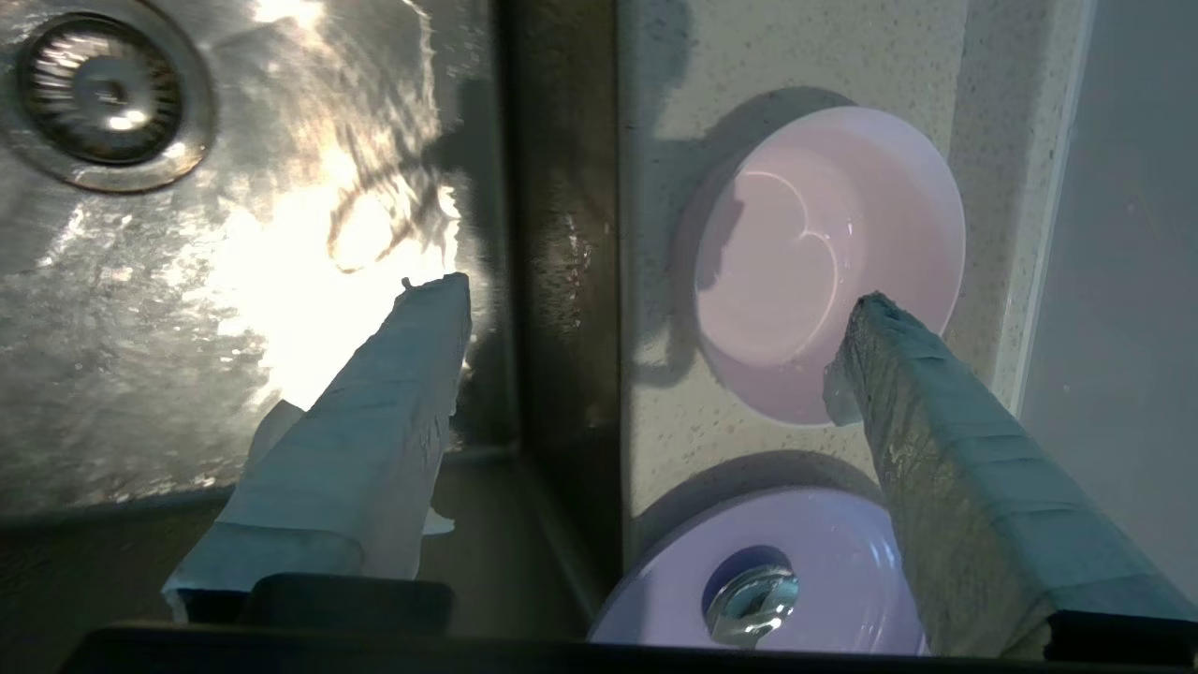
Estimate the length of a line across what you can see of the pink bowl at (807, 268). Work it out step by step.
Real size ≈ 12.3 cm
Edges: (703, 353), (943, 159)
Size in the image = √((943 - 703)² + (353 - 159)²) = 309 px
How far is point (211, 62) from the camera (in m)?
0.373
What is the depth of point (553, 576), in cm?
34.8
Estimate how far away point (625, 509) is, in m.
0.271
